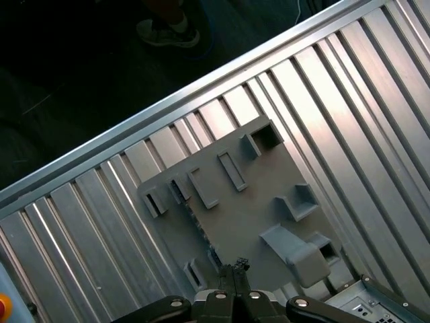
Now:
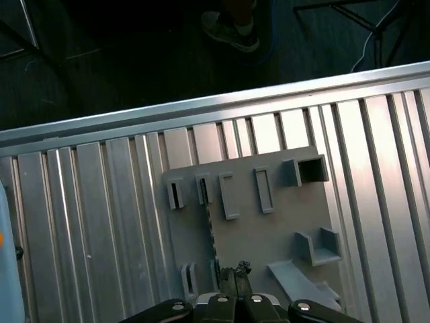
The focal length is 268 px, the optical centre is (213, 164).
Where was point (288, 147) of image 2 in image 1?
[241, 124]
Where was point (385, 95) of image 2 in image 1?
[312, 45]
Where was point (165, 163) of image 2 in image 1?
[136, 179]
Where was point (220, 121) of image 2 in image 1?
[172, 123]
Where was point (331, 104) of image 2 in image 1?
[266, 71]
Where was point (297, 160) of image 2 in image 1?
[250, 133]
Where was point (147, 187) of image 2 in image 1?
[127, 206]
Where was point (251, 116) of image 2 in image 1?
[198, 108]
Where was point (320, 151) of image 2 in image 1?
[271, 117]
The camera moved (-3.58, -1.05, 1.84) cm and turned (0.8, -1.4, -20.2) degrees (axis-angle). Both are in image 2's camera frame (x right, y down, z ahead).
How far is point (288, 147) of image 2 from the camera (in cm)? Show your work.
In image 1: (241, 124)
Lens distortion: small
Without the rotation = (241, 124) rotated by (-0.8, 1.4, 20.2) degrees = (259, 141)
Parallax in x = 259 − 288 = -29 px
Pixels from centre = 259 − 213 = 46 px
Depth = (focal length × move right − pixels from centre × move ahead) / parallax = (268 × (-3.58) − 46 × 1.84) / (-29) = (-959.44 − 84.64) / (-29) = -1044.08 / (-29) = 36.0 cm
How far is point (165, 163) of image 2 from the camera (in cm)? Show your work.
In image 1: (136, 179)
Lens distortion: small
Without the rotation = (136, 179) rotated by (-0.8, 1.4, 20.2) degrees = (142, 156)
Parallax in x = 142 − 165 = -23 px
Pixels from centre = 142 − 213 = -71 px
Depth = (focal length × move right − pixels from centre × move ahead) / parallax = (268 × (-3.58) − (-71) × 1.84) / (-23) = (-959.44 − (-130.64)) / (-23) = -828.8 / (-23) = 36.0 cm
